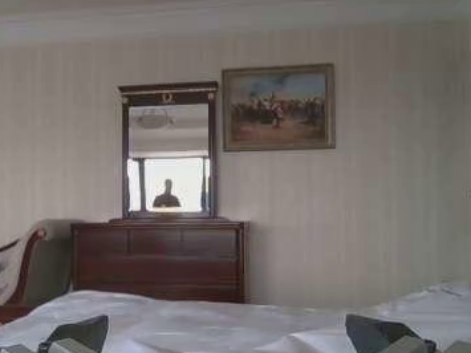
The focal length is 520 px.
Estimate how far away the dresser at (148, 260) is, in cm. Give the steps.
Physical size ≈ 115.6 cm
Edges: (73, 260), (246, 260)
Size in the image = 246 - 73 = 173 px
Depth = focal length * physical size / size in the image = 520 * 115.6 / 173 = 347.5 cm
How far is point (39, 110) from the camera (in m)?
4.083
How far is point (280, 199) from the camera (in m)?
3.782
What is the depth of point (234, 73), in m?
3.840
